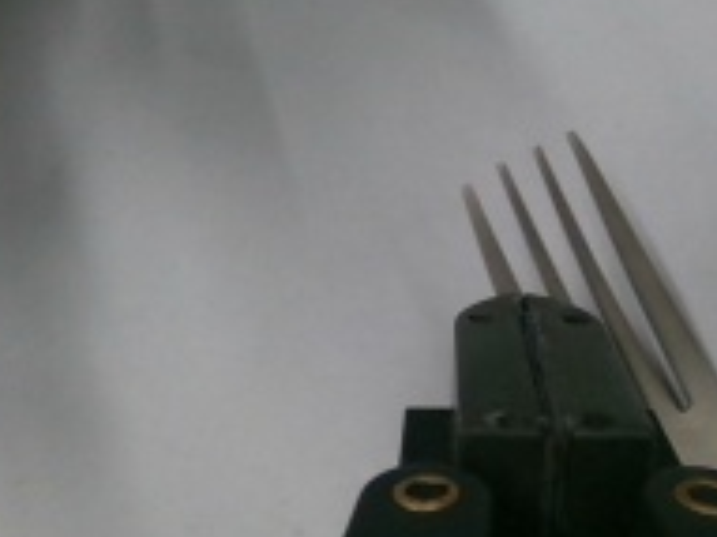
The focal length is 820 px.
As seen in the photo, which lies farther from the camera: point (527, 467) or point (429, 253)? Format: JSON
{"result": "point (429, 253)"}
How far back from the lens is point (666, 328)? Use inches. Format: JSON
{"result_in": 4.6}
Report the depth value at point (260, 88). Use inches. Format: JSON
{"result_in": 6.3}
How far from the camera would you say point (549, 482) is? Use inches. Format: JSON
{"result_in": 2.8}
From the camera, how far is point (167, 58)? Use inches. Format: JSON
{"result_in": 6.7}
How far does point (429, 253) sit from point (549, 482)? Use inches. Format: JSON
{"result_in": 2.6}
Find the depth of point (99, 215). Use inches. Format: JSON
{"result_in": 6.0}
